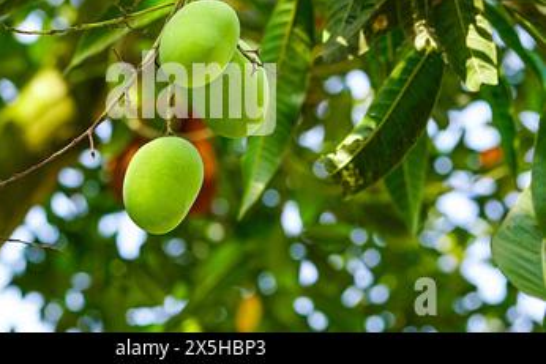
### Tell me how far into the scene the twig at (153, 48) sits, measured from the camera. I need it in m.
It's roughly 1.382 m from the lens.

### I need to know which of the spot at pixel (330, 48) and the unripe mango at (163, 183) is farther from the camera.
The spot at pixel (330, 48).

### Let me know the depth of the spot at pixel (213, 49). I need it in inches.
I'd estimate 52.0 in.

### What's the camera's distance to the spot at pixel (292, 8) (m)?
I'd say 2.019 m.

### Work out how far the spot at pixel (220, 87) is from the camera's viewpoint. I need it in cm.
It's about 139.9 cm away.

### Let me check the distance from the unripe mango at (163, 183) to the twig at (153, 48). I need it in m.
~0.105 m

